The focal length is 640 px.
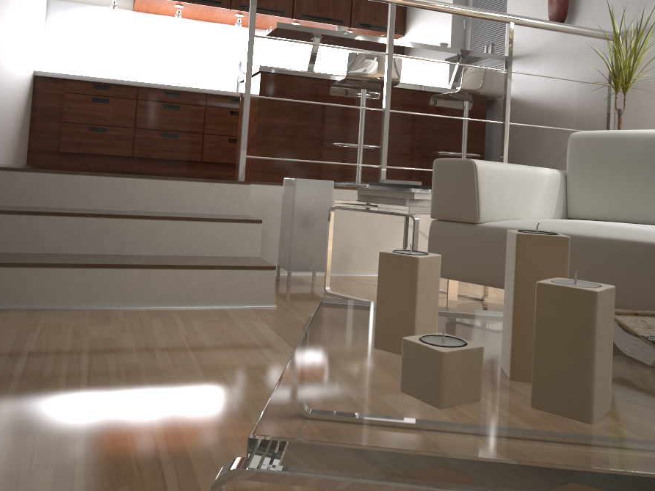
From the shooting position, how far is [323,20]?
20.3ft

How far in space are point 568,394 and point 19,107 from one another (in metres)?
4.78

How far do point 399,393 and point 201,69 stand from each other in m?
6.17

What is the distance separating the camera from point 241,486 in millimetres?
1070

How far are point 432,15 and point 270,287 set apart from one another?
4410 mm

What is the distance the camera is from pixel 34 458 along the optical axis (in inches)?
44.2

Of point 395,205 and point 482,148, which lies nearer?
point 395,205

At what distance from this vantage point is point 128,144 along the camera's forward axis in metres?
5.71

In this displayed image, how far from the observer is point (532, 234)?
808 millimetres

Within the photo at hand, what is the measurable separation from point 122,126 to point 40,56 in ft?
3.44

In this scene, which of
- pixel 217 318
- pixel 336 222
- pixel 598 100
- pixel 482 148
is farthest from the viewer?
pixel 482 148

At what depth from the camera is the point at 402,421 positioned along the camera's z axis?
2.20ft

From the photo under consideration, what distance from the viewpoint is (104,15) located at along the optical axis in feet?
19.9

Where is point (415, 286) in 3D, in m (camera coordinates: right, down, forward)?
(0.12, 0.05, 0.89)

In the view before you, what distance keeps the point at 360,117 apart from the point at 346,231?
46.1 inches

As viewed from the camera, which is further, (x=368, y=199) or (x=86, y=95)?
(x=86, y=95)

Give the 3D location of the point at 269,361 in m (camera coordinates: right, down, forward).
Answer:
(-0.15, 0.30, 1.75)

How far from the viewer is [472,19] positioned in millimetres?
5564

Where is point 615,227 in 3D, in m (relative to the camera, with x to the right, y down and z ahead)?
(0.83, -0.05, 1.85)

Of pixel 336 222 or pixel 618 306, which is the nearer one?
pixel 618 306

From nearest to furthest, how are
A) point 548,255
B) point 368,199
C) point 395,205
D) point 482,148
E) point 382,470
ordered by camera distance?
point 382,470 < point 548,255 < point 395,205 < point 368,199 < point 482,148

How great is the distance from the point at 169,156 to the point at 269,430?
549 cm

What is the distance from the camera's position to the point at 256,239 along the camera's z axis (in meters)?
2.65
